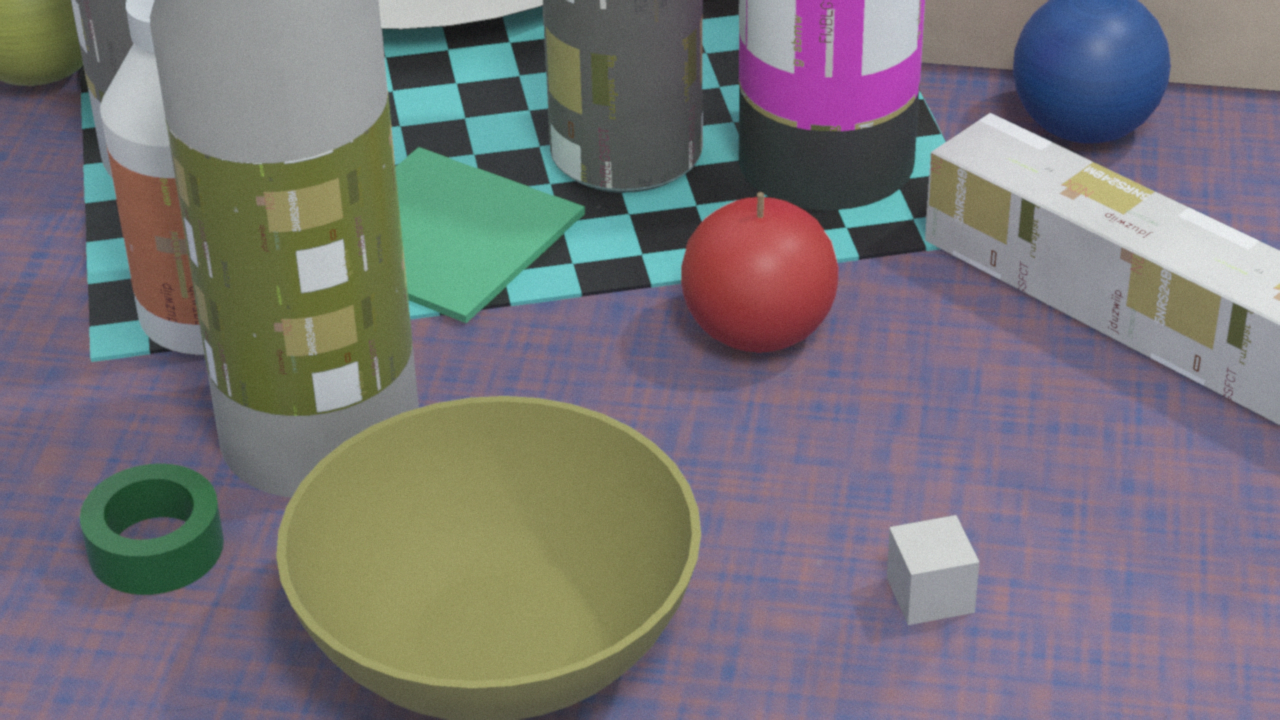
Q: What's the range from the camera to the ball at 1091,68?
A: 105.2 cm
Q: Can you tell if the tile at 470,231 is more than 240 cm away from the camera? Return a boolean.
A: false
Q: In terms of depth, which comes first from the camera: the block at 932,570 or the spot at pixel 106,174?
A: the block at 932,570
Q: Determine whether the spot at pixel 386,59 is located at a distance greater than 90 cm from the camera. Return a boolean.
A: true
